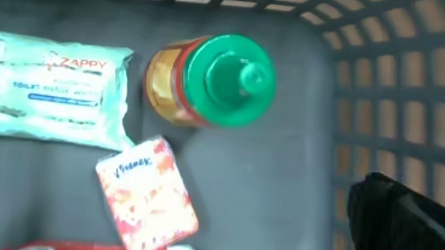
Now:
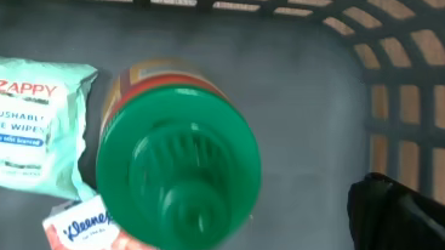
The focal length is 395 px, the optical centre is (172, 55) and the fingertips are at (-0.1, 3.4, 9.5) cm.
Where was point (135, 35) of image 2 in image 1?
[160, 26]
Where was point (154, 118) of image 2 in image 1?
[217, 50]
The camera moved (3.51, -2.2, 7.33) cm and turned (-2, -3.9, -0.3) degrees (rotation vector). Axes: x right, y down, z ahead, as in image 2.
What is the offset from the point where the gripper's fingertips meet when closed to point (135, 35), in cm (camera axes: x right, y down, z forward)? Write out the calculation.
In image 1: (160, 26)
Lens distortion: small
With the camera's turn undone = (160, 26) rotated by (2, 3.9, 0.3) degrees = (187, 12)
Shift in x = 187 - 135 = 52 px
Pixels from centre = 187 - 172 = 15 px
Depth = (focal length * move right - pixels from centre * move ahead) / shift = (395 * 3.51 - 15 * 7.33) / 52 = (1386.45 - 109.95) / 52 = 1276.5 / 52 = 24.5 cm
Right of the camera = (x - centre x) * depth / focal length = (135 - 172) * 24.5 / 395 = -2.3 cm
Down from the camera = (y - centre y) * depth / focal length = (35 - 55) * 24.5 / 395 = -1.2 cm
From the fingertips = (right, down, depth) - fingertips = (-2.3, -1.2, 24.5) - (-0.1, 3.4, 9.5) = (-2.2, -4.6, 15.0) cm
Between the fingers? no
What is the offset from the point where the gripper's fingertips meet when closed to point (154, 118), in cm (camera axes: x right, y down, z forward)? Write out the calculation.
In image 1: (217, 50)
Lens distortion: small
With the camera's turn undone = (217, 50) rotated by (2, 3.9, 0.3) degrees = (245, 36)
Shift in x = 245 - 154 = 91 px
Pixels from centre = 245 - 172 = 73 px
Depth = (focal length * move right - pixels from centre * move ahead) / shift = (395 * 3.51 - 73 * 7.33) / 91 = (1386.45 - 535.09) / 91 = 851.36 / 91 = 9.4 cm
Right of the camera = (x - centre x) * depth / focal length = (154 - 172) * 9.4 / 395 = -0.4 cm
Down from the camera = (y - centre y) * depth / focal length = (118 - 55) * 9.4 / 395 = 1.5 cm
From the fingertips = (right, down, depth) - fingertips = (-0.4, 1.5, 9.4) - (-0.1, 3.4, 9.5) = (-0.3, -1.9, -0.1) cm
Between the fingers? maybe
